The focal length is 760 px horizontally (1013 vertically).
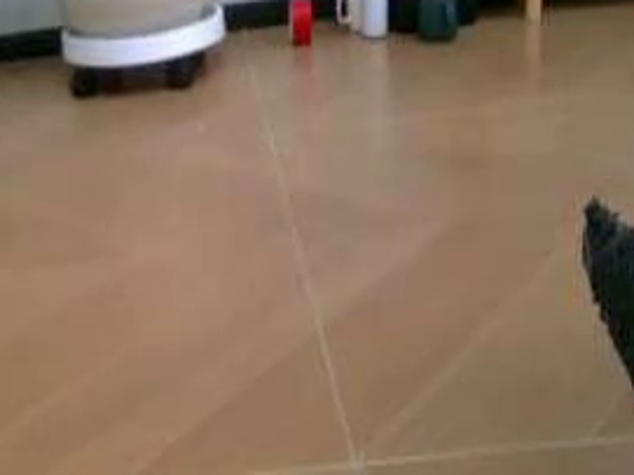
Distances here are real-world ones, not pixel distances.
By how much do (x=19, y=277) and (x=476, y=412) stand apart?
61.1 centimetres

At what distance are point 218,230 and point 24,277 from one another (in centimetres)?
28.1

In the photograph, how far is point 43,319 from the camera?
0.897 m

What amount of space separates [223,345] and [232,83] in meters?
0.957

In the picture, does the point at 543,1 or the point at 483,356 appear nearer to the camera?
the point at 483,356

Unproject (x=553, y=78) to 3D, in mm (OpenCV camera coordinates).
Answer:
(457, -238, 1606)

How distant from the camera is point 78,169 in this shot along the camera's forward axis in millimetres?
1320

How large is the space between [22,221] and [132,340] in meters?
0.403

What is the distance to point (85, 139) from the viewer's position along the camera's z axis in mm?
1471

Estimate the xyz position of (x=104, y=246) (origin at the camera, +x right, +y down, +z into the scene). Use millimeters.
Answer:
(-307, 11, 1058)

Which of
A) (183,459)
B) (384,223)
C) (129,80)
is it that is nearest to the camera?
(183,459)

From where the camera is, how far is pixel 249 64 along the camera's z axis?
1853mm

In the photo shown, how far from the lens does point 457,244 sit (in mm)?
1030

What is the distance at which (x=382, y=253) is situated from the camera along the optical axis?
101.2 cm

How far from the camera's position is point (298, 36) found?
1968mm

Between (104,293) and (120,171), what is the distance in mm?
397

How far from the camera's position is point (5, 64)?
6.900ft

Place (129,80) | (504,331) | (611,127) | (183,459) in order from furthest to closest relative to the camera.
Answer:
1. (129,80)
2. (611,127)
3. (504,331)
4. (183,459)

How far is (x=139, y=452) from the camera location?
696 mm

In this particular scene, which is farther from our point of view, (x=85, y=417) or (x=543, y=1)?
(x=543, y=1)

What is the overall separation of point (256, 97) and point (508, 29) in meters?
0.689

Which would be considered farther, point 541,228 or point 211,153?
point 211,153

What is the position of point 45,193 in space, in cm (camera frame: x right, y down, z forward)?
(-46.6, -5.7, 124.1)
